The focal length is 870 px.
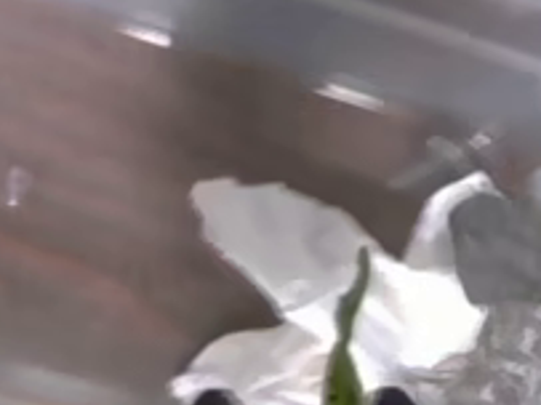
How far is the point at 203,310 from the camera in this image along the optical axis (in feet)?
0.861

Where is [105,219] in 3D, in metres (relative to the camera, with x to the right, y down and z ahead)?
(-0.049, 0.005, 0.261)

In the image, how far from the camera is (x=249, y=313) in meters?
0.264

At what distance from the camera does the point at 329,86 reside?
27.4cm

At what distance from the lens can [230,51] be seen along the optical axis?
270mm

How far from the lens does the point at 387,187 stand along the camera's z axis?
10.78 inches

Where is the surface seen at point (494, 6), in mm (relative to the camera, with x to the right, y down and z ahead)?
(51, -45, 193)

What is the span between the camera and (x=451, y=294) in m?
0.258

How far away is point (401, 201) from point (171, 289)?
7.6 centimetres

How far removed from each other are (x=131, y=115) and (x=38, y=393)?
0.084 m

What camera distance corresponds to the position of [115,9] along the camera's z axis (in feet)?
0.873

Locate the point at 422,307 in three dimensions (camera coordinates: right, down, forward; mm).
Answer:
(45, 30, 256)

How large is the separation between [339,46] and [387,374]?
0.313 ft

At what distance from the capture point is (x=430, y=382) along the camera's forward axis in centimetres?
25.4

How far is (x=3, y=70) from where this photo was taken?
0.857 feet
